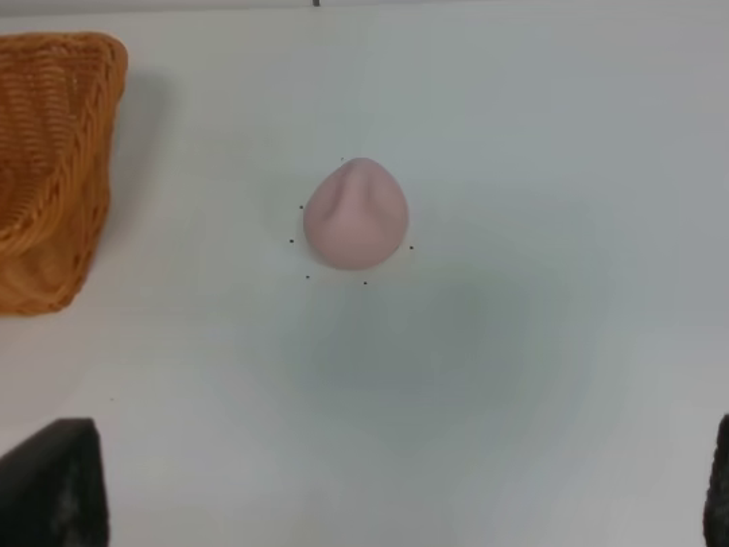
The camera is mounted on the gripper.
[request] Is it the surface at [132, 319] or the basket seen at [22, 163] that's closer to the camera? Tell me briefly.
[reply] Should be the surface at [132, 319].
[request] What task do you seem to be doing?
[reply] You seem to be about to pick up the rounded pink object, perhaps to put it in the basket.
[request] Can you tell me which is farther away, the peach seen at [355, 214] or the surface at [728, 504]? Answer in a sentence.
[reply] That would be the peach seen at [355, 214].
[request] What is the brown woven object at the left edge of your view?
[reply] A wicker-style basket
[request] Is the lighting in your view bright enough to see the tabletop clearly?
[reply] Yes, it's bright and even
